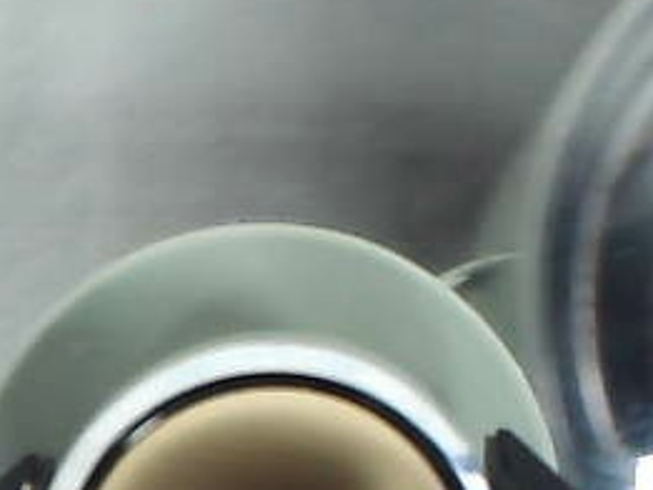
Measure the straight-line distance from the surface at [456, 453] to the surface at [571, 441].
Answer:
I'd say 19.0 centimeters.
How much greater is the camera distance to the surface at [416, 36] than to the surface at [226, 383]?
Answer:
It's 33.4 centimeters farther away.
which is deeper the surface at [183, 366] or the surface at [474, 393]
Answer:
the surface at [474, 393]
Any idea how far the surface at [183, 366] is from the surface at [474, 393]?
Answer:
Looks like 4.2 centimeters.
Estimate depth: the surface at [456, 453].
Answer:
It's roughly 10.7 centimeters from the lens.
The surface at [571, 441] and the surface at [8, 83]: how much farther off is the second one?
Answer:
15.4 centimeters farther.
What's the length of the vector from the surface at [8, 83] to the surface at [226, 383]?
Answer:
36.5 centimeters or so.
